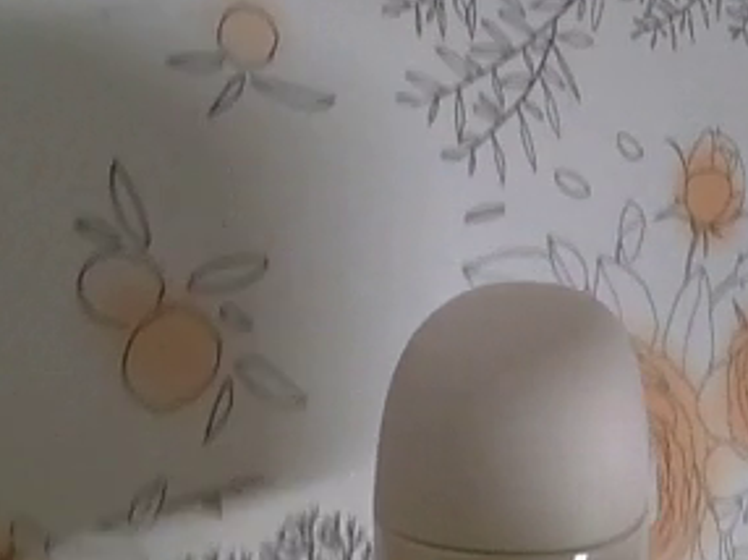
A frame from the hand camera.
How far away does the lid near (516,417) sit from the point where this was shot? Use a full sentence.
The lid near (516,417) has a depth from the camera of 7.2 cm.

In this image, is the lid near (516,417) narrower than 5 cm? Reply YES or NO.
YES

